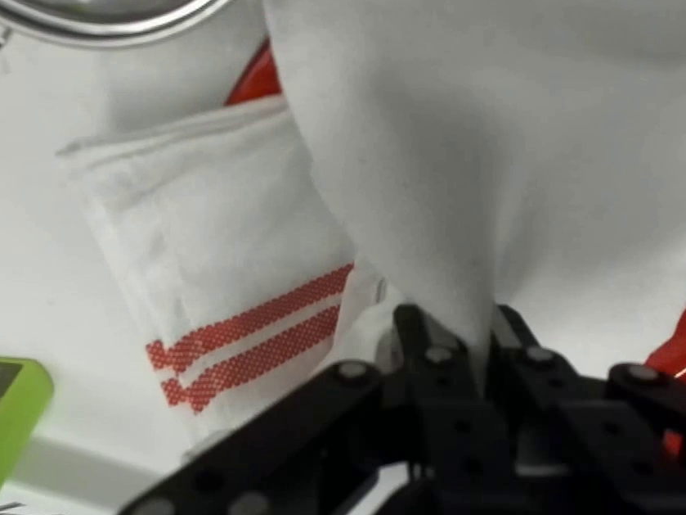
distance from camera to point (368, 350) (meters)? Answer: around 0.159 meters
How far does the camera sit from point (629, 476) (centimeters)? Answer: around 8.7 centimeters
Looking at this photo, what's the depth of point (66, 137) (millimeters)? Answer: around 189 millimeters
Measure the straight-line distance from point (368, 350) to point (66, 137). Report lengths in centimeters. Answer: around 11.6 centimeters
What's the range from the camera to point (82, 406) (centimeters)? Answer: around 26.7 centimeters
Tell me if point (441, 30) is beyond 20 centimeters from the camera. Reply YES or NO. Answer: NO
